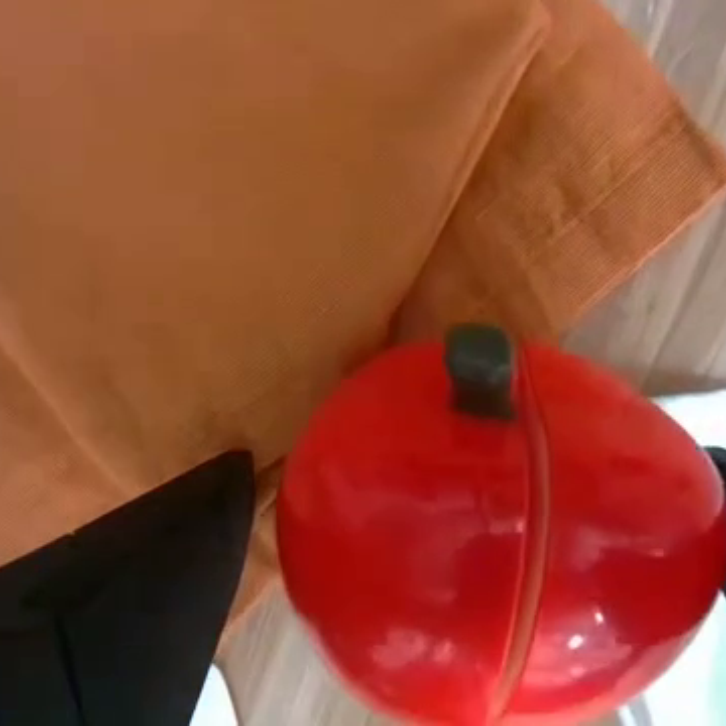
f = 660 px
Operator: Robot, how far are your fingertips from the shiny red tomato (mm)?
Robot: ~37 millimetres
